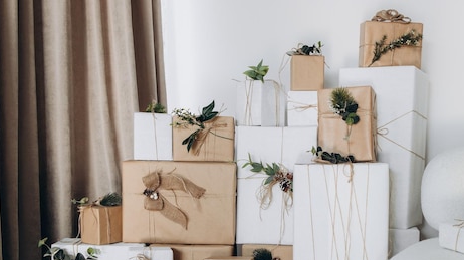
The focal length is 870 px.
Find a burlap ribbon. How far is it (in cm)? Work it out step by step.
Location: (164, 203)
Edge pixels: (143, 182), (198, 198)
Apparent size = sqrt((198 - 143)^2 + (198 - 182)^2) = 57 px
True size ≈ 21.8 cm
Depth = focal length * true size / apparent size = 870 * 21.8 / 57 = 332.7 cm
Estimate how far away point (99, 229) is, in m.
3.275
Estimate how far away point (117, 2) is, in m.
3.671
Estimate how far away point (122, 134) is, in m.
3.660
